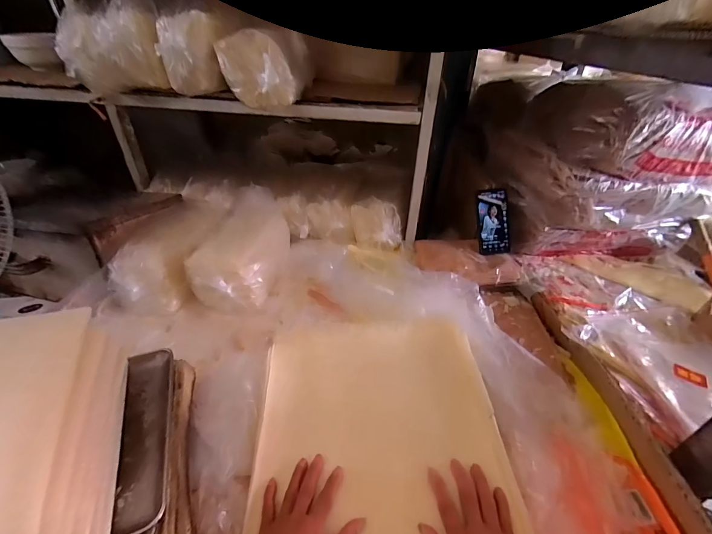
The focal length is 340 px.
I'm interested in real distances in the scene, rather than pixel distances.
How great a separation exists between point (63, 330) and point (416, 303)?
52.1 centimetres

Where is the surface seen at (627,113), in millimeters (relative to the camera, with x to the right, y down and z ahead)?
(508, -288, 632)

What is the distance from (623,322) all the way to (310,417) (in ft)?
1.93

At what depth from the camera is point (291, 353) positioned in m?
0.59

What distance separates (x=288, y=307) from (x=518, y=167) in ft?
2.07

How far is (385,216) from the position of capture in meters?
0.84

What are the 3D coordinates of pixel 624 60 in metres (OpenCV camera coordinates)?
(0.411, -0.318, 0.518)

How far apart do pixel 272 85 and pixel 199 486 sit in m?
0.66

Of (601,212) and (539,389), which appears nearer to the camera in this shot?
(539,389)

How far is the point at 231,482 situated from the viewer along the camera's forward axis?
43.7 centimetres

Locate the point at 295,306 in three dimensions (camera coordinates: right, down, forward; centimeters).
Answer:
(-12.7, 8.3, 70.8)

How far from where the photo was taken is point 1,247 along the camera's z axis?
0.60 meters

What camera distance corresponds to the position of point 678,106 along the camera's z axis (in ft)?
2.19

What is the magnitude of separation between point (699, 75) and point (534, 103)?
0.49 metres

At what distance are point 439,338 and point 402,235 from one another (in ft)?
1.13

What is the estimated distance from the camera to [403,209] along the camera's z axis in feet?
2.86

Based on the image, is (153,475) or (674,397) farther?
(674,397)

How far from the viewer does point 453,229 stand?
3.327 feet

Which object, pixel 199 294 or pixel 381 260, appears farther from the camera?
pixel 381 260

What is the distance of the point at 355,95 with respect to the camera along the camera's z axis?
994 millimetres

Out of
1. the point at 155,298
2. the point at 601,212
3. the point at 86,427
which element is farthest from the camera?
the point at 601,212

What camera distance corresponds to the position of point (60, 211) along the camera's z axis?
0.76 m

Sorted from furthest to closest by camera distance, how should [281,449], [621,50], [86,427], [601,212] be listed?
[601,212], [621,50], [281,449], [86,427]
